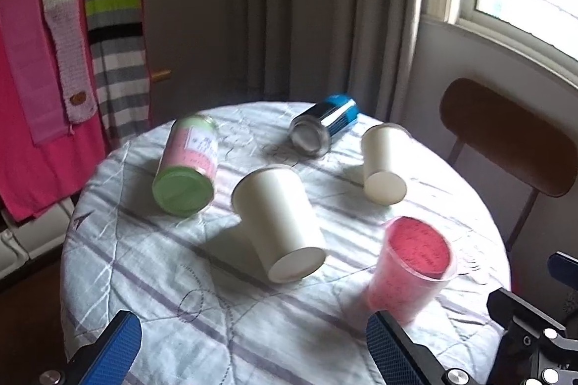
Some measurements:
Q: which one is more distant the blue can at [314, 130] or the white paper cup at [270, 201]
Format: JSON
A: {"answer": "blue can"}
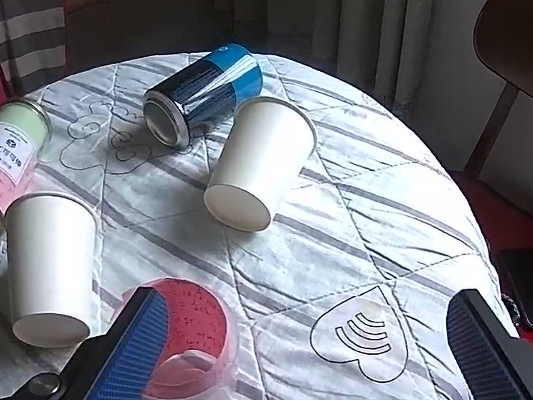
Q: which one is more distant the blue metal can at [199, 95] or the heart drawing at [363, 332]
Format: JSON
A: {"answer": "blue metal can"}
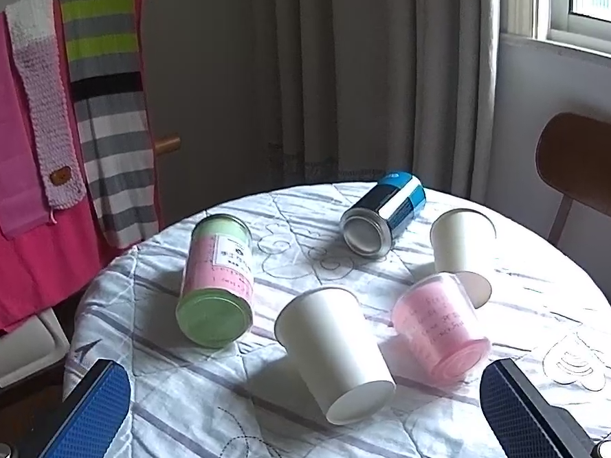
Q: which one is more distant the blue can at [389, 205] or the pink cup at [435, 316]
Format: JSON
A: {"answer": "blue can"}
